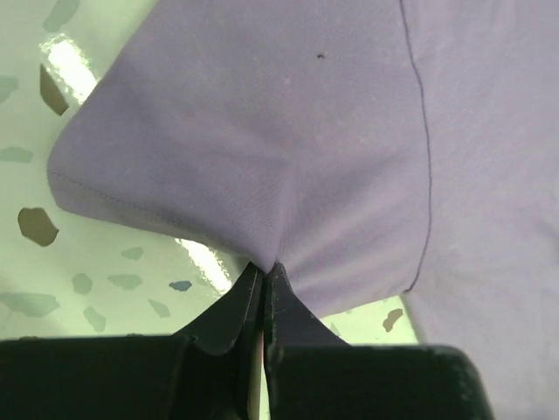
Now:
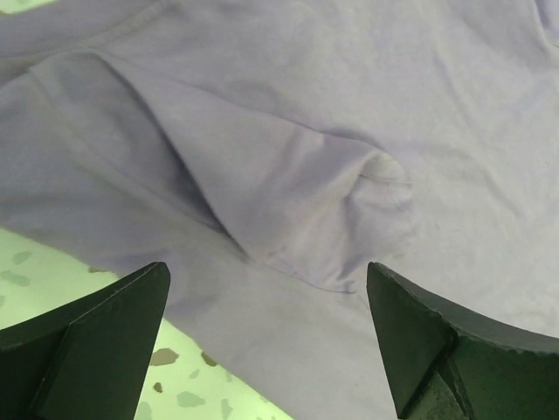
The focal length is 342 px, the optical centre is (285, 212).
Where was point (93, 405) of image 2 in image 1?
on the gripper
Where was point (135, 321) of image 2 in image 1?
on the gripper
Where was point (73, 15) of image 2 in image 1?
out of view
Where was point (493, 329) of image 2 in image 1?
on the gripper
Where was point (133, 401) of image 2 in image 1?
on the gripper
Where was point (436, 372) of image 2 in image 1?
on the gripper
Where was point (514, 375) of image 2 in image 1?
on the gripper
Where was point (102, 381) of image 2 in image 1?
on the gripper
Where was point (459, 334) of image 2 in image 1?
on the gripper
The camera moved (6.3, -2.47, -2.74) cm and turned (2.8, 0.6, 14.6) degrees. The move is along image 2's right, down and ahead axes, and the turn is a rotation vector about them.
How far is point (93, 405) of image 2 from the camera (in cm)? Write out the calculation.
Same point in image 1: it moves with the camera, so can't triangulate
Depth ≈ 8.8 cm
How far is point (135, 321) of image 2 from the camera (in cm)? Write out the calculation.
Same point in image 1: it moves with the camera, so can't triangulate
Depth ≈ 11.3 cm
